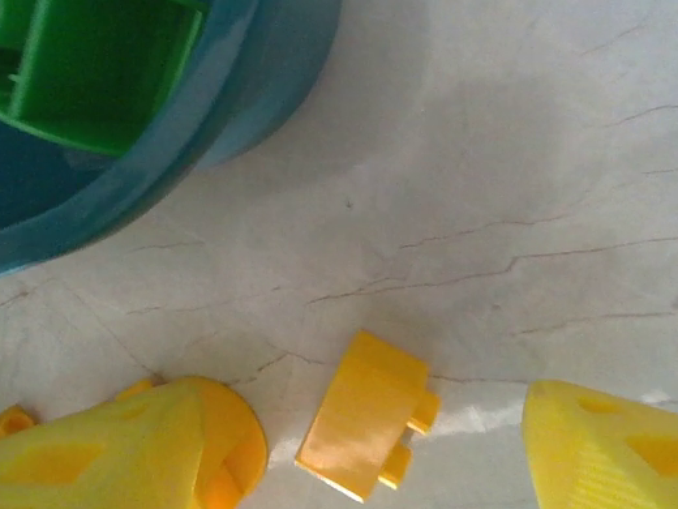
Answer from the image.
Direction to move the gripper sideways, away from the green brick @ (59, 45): right.
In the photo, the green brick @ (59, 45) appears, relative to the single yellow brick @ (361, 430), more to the left.
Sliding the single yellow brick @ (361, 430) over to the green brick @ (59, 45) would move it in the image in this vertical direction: up.
